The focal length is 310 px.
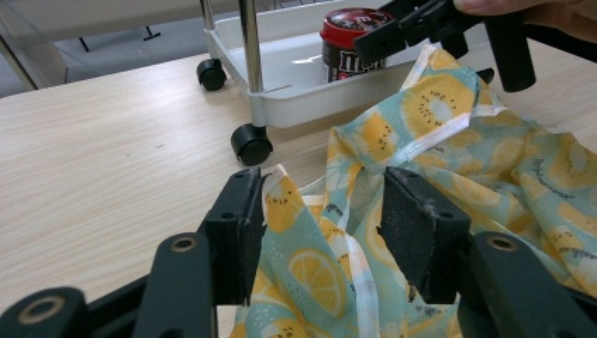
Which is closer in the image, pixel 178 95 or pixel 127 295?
pixel 127 295

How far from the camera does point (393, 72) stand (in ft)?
0.97

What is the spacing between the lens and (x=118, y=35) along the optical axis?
212.3 cm

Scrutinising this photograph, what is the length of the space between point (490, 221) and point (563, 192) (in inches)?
2.86

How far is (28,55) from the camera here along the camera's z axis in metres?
1.31

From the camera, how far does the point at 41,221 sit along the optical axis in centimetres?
25.8

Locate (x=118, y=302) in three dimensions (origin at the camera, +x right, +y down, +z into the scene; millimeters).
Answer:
(-38, 28, 64)

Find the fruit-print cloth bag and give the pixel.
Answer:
(449,140)

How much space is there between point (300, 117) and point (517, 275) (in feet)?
0.79

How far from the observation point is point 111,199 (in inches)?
10.86

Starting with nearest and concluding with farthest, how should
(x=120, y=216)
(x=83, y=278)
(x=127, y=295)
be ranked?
(x=127, y=295), (x=83, y=278), (x=120, y=216)

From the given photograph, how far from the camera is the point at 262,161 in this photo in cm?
30.7

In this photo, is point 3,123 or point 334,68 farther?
point 3,123

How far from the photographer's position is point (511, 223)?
0.22 m

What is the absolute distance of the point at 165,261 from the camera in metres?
0.06

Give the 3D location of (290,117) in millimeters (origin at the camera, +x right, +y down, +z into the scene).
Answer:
(-7, -47, 279)

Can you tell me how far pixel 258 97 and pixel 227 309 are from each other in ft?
0.55

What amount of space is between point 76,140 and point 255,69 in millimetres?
234
